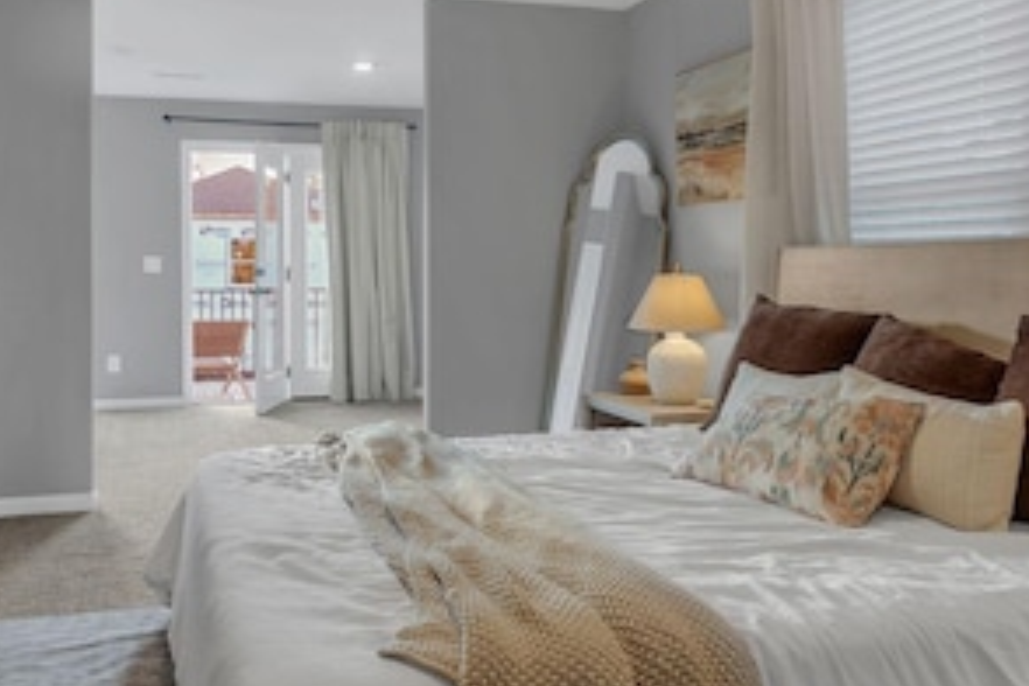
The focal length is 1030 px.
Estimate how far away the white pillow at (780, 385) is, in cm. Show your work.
Endpoints: (718, 409), (842, 373)
Real span ≈ 34.9 cm
Apparent span = √((842 - 718)² + (409 - 373)²) = 129 px
Depth = focal length · real span / apparent span = 1030 · 34.9 / 129 = 278.7 cm
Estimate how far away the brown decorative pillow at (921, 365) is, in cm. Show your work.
Endpoints: (865, 341), (1002, 382)
Real span ≈ 35.2 cm
Apparent span = √((1002 - 865)² + (382 - 341)²) = 143 px
Depth = focal length · real span / apparent span = 1030 · 35.2 / 143 = 253.5 cm
